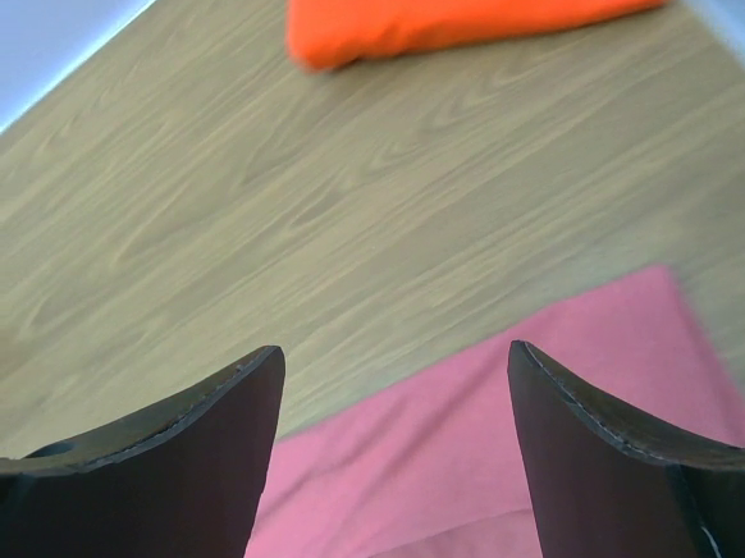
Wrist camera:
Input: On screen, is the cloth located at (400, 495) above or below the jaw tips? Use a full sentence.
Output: In the picture, the cloth located at (400, 495) is below the jaw tips.
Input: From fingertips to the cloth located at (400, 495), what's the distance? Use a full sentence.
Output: From the end effector fingertips to the cloth located at (400, 495) it is 6.7 inches.
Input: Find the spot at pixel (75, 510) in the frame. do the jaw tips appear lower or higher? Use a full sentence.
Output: In the frame, the jaw tips appear higher than the spot at pixel (75, 510).
